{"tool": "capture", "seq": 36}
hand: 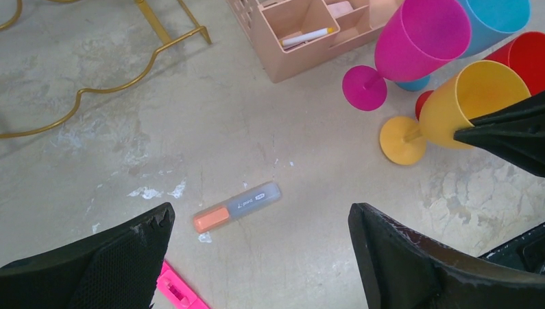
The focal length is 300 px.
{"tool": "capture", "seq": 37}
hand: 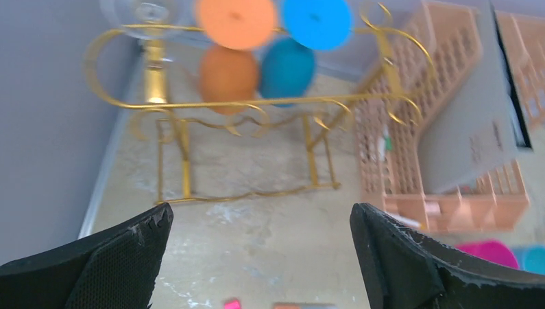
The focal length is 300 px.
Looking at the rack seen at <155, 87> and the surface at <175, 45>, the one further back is the surface at <175, 45>.
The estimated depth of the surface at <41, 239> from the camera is 425 mm.
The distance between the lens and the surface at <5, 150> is 338 mm.
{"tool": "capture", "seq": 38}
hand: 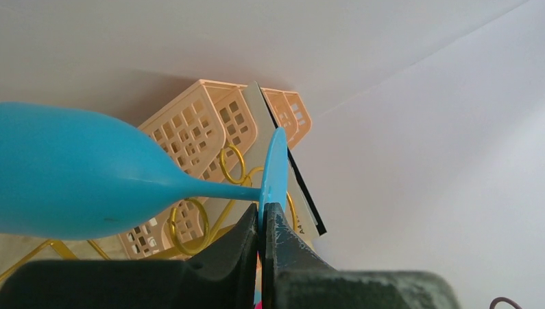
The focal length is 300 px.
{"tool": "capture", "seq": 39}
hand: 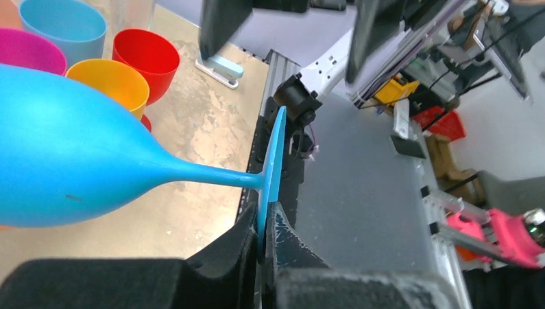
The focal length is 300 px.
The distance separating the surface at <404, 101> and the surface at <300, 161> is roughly 540 mm.
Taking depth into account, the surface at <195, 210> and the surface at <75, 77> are 251 mm apart.
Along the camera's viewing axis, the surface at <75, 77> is 336 mm out.
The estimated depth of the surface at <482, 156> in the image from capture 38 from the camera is 794 mm.
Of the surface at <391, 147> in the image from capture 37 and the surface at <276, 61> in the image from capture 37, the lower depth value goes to the surface at <276, 61> in the image from capture 37.
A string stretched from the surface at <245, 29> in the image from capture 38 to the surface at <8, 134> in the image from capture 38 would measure 319 mm.
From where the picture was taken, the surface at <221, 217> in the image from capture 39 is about 501 mm away.
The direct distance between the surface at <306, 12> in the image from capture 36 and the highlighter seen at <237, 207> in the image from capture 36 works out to 283 mm.
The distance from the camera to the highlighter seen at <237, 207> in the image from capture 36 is 382 mm.
